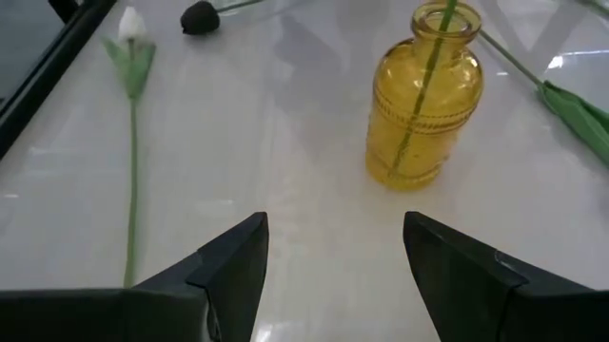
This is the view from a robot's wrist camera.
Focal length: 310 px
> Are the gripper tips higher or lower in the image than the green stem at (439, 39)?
lower
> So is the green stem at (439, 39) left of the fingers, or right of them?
right
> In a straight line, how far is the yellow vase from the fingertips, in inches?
4
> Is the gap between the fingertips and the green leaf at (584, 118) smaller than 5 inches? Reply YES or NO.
NO
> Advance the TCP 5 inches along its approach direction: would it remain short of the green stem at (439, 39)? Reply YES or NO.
NO
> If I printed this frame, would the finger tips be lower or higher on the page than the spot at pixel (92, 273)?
higher
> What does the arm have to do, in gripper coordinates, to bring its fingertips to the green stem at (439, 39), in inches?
right by 2, then up by 3, then forward by 3
